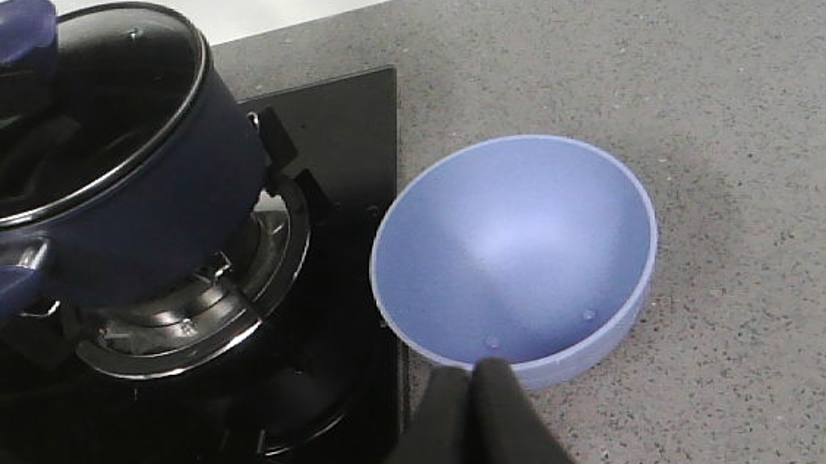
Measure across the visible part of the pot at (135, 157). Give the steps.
Physical size: about 18.2 cm
Edge pixels: (134, 3), (134, 302)
Size in the image = 302 - 3 = 299 px
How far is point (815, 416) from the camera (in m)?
0.347
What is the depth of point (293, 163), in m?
0.548
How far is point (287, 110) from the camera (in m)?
0.591
